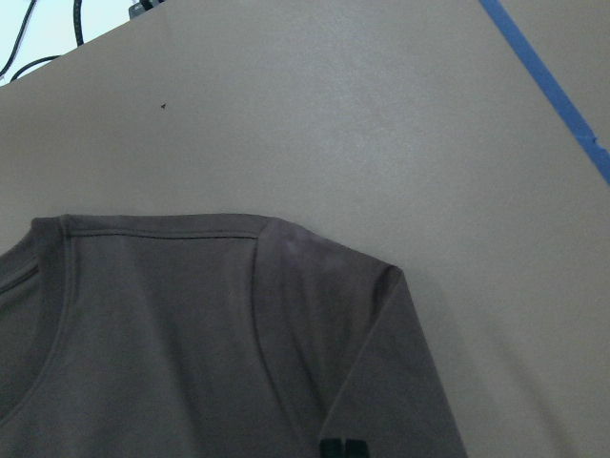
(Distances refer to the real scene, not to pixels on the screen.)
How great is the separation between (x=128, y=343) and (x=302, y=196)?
134 mm

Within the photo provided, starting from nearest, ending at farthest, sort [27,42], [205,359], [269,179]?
[205,359] < [269,179] < [27,42]

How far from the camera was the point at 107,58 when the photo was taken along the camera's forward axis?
1.032 ft

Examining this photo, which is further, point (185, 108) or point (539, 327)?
point (185, 108)

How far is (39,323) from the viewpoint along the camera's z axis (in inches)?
10.64

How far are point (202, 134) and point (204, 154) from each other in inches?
0.57

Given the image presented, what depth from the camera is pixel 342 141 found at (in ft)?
0.88

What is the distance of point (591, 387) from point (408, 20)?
23.4cm

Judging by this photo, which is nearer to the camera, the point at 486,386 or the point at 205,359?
the point at 486,386

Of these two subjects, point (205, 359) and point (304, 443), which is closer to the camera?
point (304, 443)

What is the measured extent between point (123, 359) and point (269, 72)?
199 millimetres

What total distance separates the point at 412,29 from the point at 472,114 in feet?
0.23

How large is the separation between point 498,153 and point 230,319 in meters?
0.18

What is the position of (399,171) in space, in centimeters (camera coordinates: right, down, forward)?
(5.5, -3.3, 25.9)

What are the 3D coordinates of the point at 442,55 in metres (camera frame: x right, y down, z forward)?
(0.085, -0.106, 0.273)

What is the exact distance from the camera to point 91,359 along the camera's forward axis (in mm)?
259

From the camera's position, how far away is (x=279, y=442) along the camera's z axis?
228 mm

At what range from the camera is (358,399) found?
213 mm

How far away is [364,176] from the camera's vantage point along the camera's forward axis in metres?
0.26

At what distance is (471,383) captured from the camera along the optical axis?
22.3 centimetres

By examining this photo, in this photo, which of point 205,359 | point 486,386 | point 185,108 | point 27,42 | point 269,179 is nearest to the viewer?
point 486,386

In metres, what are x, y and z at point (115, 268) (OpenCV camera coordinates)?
(-0.117, 0.025, 0.272)

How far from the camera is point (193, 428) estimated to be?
0.24m
